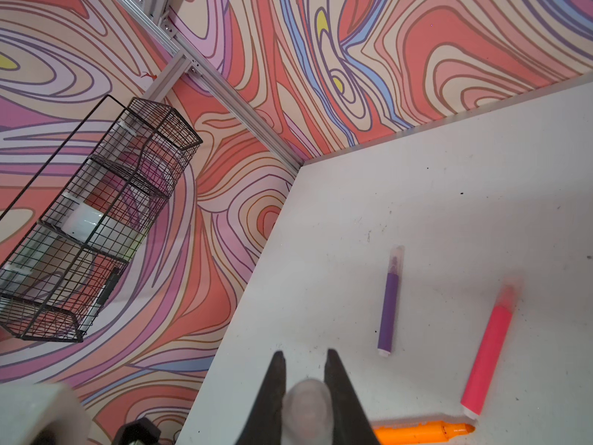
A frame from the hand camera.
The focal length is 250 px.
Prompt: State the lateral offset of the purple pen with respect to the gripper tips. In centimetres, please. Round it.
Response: Right by 12cm

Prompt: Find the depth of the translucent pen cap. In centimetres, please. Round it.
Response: Roughly 7cm

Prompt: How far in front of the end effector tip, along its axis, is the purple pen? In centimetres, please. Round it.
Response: Roughly 18cm

